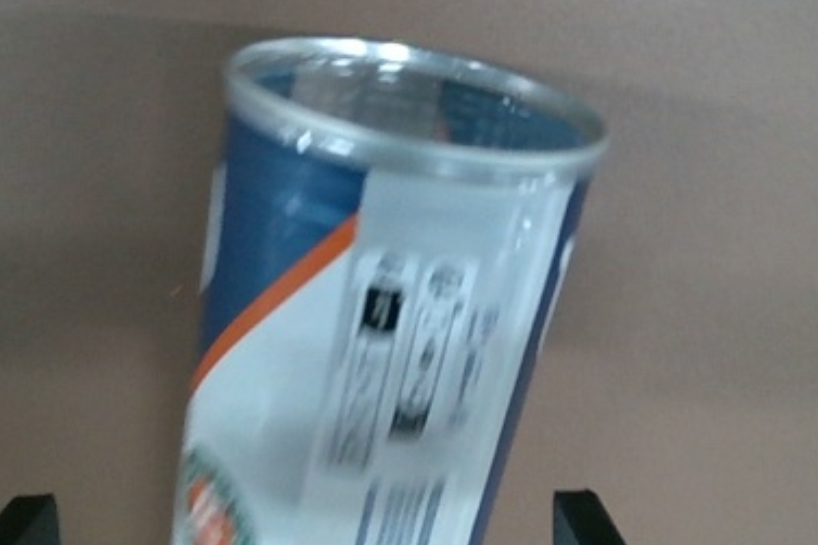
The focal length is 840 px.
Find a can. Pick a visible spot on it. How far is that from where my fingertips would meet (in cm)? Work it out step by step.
Where the fingertips would meet: pixel (308, 507), depth ≈ 16.4 cm
Can: pixel (393, 209), depth ≈ 13.7 cm
Forward = object depth - fingertip depth = 13.7 - 16.4 = -2.7 cm
Right of the fingertips ≈ 1.6 cm
Down from the fingertips ≈ -5.8 cm
Distance = √(forward² + right² + down²) = √((-2.7)² + 1.6² + (-5.8)²) = 6.6 cm
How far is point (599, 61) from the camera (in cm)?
19.9
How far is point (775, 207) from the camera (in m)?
0.211
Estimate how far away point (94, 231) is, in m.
0.220
